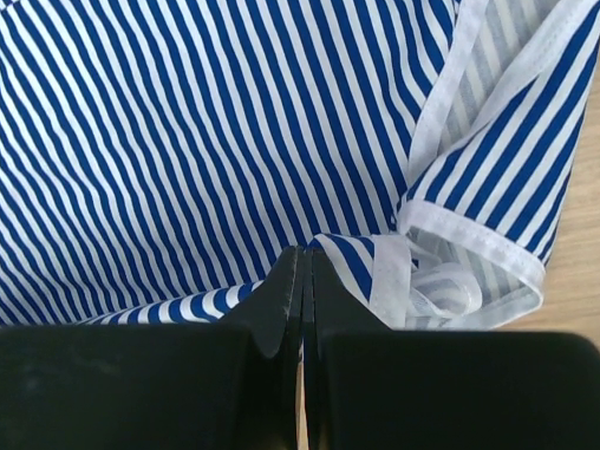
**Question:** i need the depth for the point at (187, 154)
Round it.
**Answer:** It's about 24 cm away.

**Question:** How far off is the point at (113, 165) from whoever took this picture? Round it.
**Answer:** Depth: 25 cm.

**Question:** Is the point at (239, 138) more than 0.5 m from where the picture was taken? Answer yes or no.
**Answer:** No.

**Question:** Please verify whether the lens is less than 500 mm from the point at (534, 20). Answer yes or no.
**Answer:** Yes.

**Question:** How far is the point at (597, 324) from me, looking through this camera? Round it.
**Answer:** 22 cm or so.

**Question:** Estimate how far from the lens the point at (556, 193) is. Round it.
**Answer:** The depth is 18 cm.

